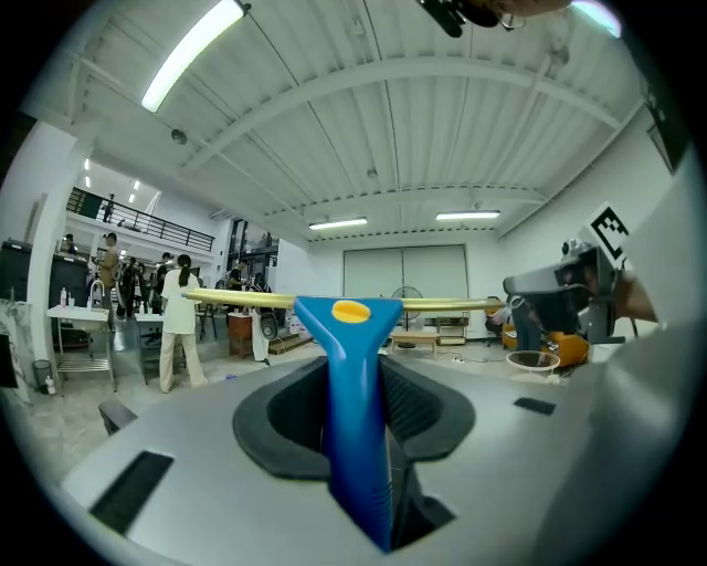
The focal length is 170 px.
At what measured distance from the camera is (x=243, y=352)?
2.497 meters

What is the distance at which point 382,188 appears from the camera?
2.494 metres

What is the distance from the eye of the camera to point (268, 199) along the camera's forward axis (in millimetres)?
2736

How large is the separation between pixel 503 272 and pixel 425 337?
3.191 meters

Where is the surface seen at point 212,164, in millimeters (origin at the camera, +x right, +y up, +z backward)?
(-1968, 1609, -1665)

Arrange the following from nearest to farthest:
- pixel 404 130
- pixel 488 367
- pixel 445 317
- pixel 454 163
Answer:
pixel 404 130 < pixel 454 163 < pixel 488 367 < pixel 445 317

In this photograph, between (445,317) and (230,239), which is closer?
(445,317)

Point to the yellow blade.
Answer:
(244, 300)

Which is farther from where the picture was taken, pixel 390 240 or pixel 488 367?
pixel 390 240

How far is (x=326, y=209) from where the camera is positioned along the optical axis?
3013 millimetres

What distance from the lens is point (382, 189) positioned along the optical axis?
99.38 inches

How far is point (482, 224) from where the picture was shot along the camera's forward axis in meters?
3.580

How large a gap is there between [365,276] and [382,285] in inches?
22.45

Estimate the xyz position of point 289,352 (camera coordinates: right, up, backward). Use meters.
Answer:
(-1.252, -1.506, -3.097)

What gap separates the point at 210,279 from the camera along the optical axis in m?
6.094

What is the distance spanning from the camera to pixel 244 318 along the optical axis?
2.547 meters

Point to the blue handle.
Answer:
(356,443)

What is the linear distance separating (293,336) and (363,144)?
401.5 cm

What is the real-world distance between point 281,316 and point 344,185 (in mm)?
3830
